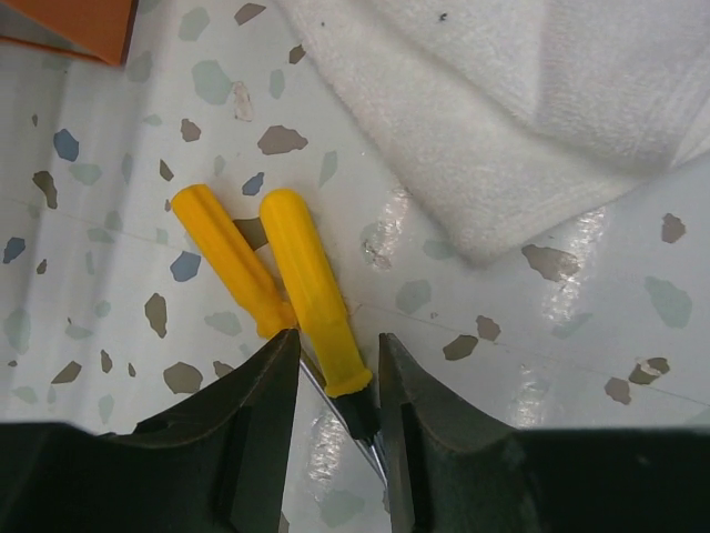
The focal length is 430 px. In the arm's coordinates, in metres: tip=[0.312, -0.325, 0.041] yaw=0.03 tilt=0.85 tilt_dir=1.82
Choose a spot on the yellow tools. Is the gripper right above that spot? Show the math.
Yellow tools: at (306, 271)
Spot straight below the gripper: (348, 334)
Gap right in the image ≈ -0.015 m
Gap up in the image ≈ 0.023 m
Image right, in the arm's axes = (cos(yaw), sin(yaw)) = (cos(0.03), sin(0.03)) = (1.000, 0.030)
Image up, in the arm's axes = (-sin(yaw), cos(yaw)) = (-0.030, 1.000)
Move = gap right × image right + gap up × image up = -0.015 × (1.000, 0.030) + 0.023 × (-0.030, 1.000) = (-0.016, 0.023) m
Target = tip + move = (0.312, -0.325) + (-0.016, 0.023) = (0.296, -0.302) m
Distance to move = √((-0.016)² + 0.023²) = 0.028 m
Lined up (within 0.02 m)? 0.028 ≥ 0.02, so no
